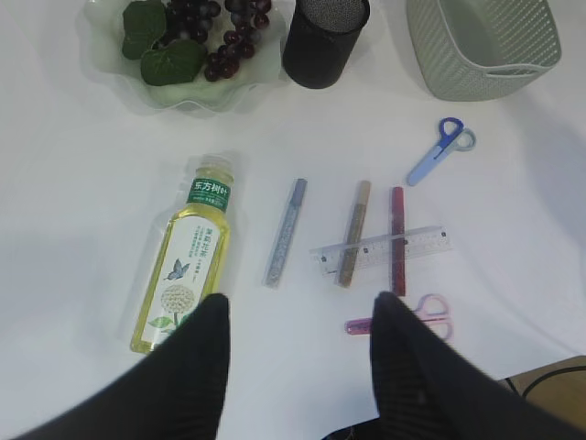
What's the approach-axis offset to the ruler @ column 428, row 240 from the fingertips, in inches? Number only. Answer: 14.9
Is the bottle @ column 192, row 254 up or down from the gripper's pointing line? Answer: down
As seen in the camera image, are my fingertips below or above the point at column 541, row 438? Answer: above
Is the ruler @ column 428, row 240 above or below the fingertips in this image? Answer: above
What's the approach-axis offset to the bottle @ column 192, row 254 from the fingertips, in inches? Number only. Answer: 10.6
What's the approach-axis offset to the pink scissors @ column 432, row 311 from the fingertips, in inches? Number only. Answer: 13.0
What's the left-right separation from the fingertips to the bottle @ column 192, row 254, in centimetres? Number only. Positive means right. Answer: -9.7
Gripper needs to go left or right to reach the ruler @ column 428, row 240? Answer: right
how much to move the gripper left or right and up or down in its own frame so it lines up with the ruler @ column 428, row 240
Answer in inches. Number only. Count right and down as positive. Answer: [6.0, 6.1]
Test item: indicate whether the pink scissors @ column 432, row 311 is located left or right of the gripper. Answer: right
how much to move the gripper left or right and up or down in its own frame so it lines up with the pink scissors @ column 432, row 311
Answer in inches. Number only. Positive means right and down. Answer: [6.0, 8.7]
